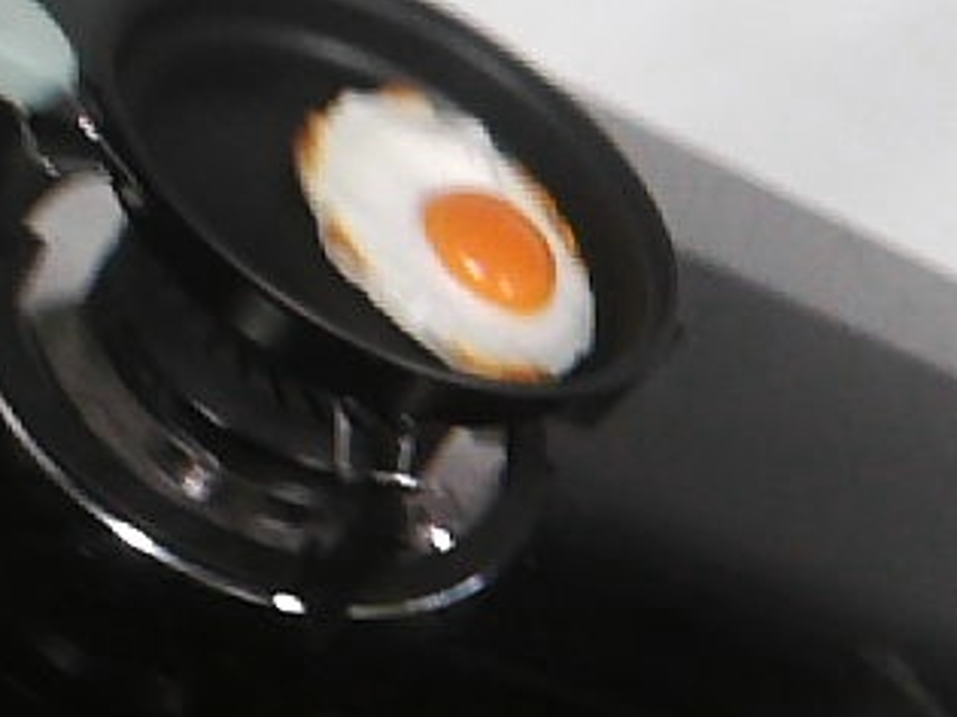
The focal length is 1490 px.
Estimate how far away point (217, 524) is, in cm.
36.8
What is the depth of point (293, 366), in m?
0.331
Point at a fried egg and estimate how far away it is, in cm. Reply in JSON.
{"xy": [451, 238], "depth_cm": 37.8}
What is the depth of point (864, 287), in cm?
68.0
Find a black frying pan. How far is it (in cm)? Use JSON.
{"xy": [223, 47], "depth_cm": 40.6}
